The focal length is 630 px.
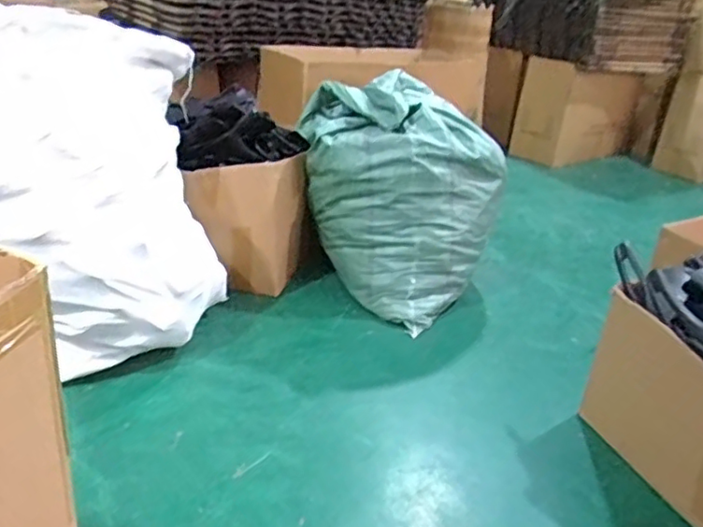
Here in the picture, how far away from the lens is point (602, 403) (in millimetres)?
1294

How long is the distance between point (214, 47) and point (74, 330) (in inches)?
43.97

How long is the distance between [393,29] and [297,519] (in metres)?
1.916

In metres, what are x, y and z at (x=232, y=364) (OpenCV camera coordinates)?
(-0.277, 0.235, 1.470)

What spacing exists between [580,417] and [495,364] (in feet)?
0.880

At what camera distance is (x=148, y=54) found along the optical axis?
138.0 centimetres

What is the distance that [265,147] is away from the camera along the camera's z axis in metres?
1.735

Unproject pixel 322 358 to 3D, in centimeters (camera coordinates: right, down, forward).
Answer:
(-7.0, 22.6, 151.1)

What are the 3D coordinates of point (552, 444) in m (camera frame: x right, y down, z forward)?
(0.406, 0.365, 1.278)

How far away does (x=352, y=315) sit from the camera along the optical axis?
5.516ft

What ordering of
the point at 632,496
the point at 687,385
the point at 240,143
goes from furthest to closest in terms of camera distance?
1. the point at 240,143
2. the point at 632,496
3. the point at 687,385

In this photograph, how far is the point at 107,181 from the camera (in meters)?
1.216

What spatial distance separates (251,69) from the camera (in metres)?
2.167

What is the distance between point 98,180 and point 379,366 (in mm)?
747

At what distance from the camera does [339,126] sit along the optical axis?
164.1 cm

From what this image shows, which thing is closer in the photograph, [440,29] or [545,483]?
[545,483]

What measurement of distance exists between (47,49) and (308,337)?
0.847 m

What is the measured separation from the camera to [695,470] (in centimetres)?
106.4

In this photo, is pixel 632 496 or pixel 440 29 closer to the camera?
pixel 632 496

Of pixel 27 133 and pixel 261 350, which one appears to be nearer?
pixel 27 133

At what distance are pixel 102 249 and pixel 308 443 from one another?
55.9cm

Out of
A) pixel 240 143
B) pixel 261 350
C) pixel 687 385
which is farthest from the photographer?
pixel 240 143

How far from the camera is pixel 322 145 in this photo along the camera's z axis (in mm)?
1630
